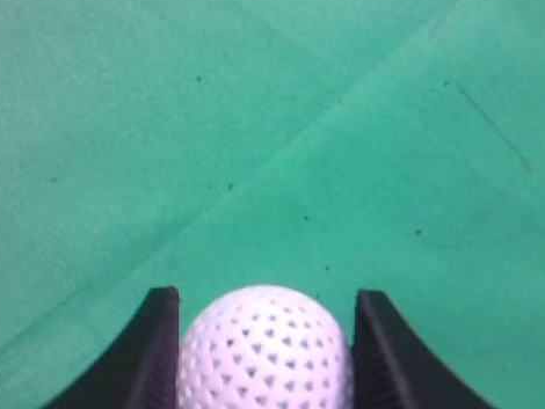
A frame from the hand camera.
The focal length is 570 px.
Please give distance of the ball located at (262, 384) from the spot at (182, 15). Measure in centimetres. ~9.0 centimetres
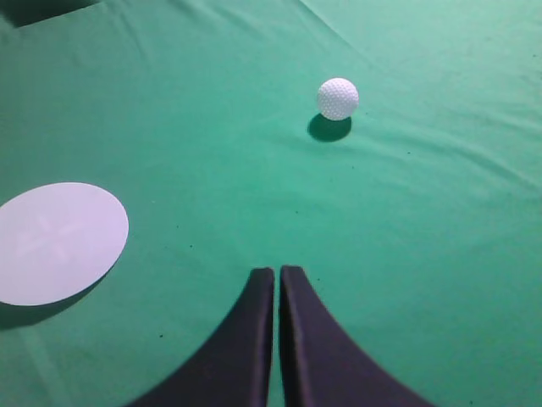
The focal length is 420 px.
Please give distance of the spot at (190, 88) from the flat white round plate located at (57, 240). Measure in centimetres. ~21.5 centimetres
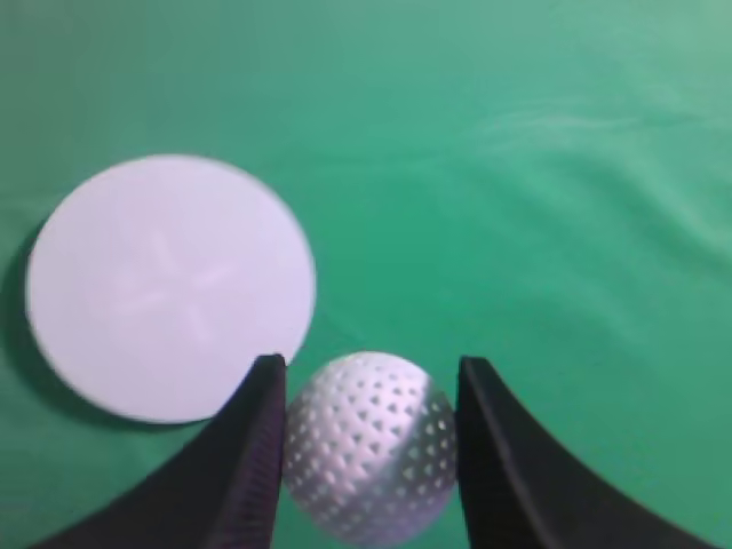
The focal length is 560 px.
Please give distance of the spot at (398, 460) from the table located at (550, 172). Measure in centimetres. ~21.2 centimetres
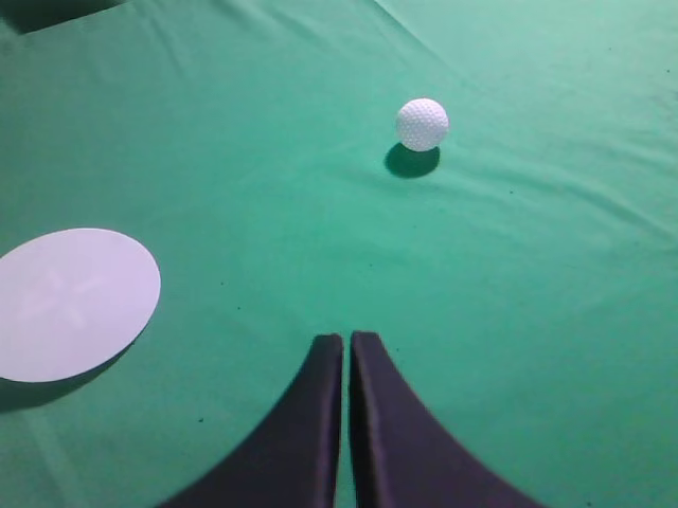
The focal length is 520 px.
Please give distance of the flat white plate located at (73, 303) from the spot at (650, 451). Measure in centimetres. ~34.2 centimetres
